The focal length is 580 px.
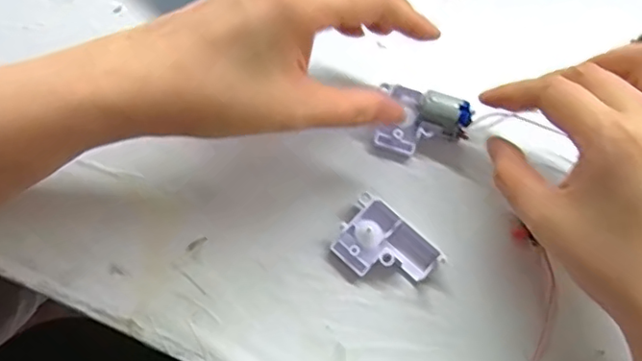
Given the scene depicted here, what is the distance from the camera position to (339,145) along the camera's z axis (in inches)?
12.62

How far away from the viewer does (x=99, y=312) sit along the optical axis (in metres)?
0.285

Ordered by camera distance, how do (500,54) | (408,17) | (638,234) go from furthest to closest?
(500,54) > (408,17) > (638,234)

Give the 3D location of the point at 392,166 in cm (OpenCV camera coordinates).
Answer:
(3.9, -0.8, 31.8)

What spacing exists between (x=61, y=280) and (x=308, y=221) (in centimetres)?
12.6

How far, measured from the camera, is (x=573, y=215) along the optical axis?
0.811 ft

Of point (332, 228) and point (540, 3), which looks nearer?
point (332, 228)

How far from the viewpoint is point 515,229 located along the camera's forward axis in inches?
11.98

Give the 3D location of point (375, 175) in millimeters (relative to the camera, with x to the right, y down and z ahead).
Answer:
(29, -3, 316)

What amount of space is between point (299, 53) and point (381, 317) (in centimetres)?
13.4

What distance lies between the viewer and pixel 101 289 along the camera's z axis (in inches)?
11.38

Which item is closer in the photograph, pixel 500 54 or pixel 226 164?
pixel 226 164

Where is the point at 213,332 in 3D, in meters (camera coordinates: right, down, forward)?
(-0.052, 0.074, 0.284)

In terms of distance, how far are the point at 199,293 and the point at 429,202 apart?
129mm

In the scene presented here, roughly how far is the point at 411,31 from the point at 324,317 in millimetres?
145

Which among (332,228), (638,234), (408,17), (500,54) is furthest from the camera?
(500,54)

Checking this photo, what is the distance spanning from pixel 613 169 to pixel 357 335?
0.138 m

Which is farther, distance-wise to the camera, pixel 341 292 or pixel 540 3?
pixel 540 3

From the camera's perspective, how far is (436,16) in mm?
354

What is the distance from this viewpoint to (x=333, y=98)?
26.1 cm

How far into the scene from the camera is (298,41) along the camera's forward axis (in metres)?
0.247

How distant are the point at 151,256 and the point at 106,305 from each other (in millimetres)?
32

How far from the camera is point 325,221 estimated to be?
30.5cm
